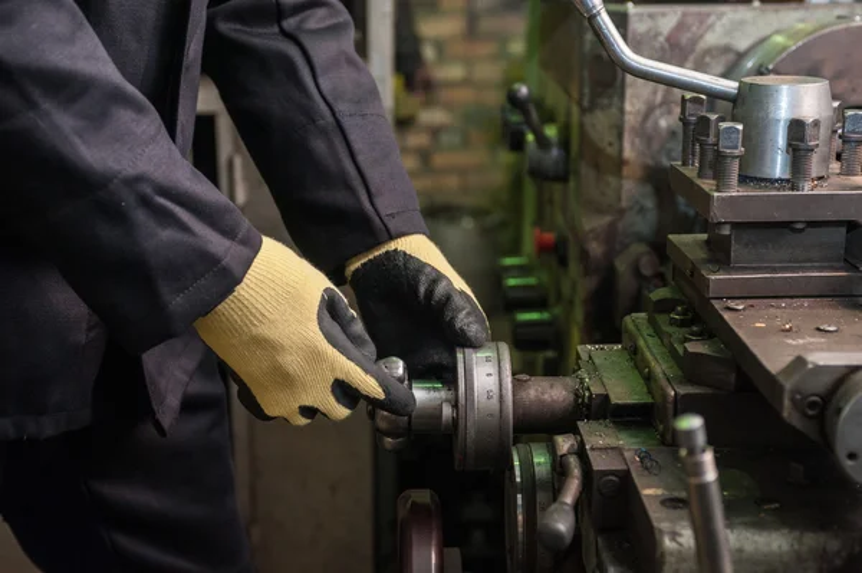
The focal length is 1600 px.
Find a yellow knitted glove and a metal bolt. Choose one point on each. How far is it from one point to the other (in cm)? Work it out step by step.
Yellow knitted glove: at (298, 343), depth ≈ 134.9 cm
Metal bolt: at (802, 151), depth ≈ 129.1 cm
Offset across the image ≈ 44.1 cm
Depth offset = 134.9 − 129.1 = 5.8 cm
Total distance = √(offset across the image² + depth offset²) = √(44.1² + 5.8²) = 44.5 cm
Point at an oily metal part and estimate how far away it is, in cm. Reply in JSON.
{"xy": [483, 408], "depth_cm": 135.7}
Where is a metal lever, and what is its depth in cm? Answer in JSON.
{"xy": [565, 500], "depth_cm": 122.2}
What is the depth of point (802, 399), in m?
1.14
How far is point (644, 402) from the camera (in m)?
1.33
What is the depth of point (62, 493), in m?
1.60
